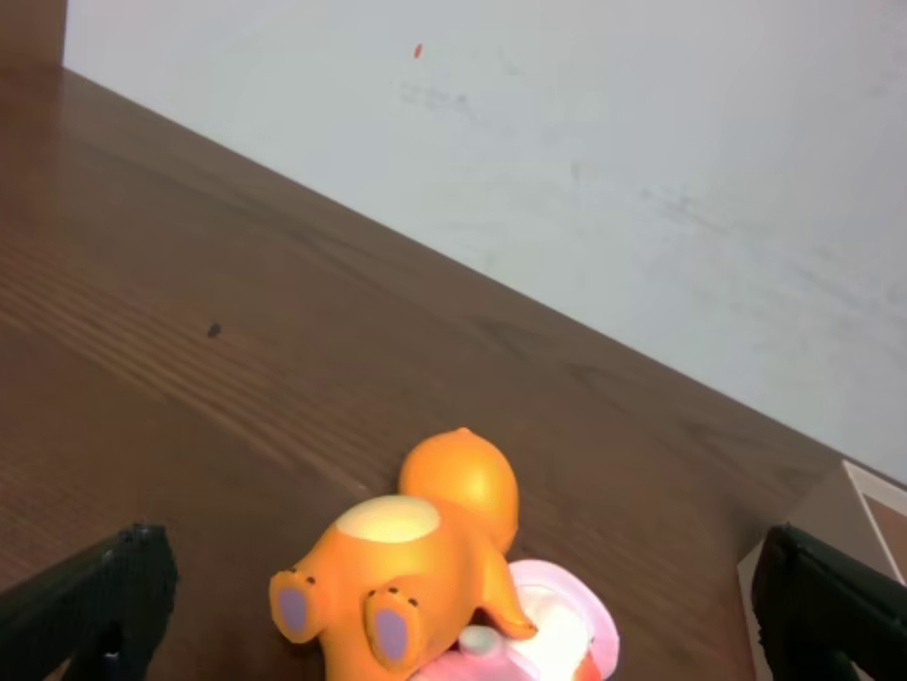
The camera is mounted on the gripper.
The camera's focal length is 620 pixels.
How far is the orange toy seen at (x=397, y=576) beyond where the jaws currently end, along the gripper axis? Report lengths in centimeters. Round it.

8

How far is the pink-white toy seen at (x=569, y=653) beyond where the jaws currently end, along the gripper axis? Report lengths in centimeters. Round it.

9

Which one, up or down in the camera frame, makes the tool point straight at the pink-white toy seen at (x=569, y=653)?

down

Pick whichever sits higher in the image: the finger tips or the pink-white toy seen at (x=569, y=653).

the finger tips

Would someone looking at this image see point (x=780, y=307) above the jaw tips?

yes

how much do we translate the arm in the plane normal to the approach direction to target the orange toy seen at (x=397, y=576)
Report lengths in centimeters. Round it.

left by 2 and down by 9

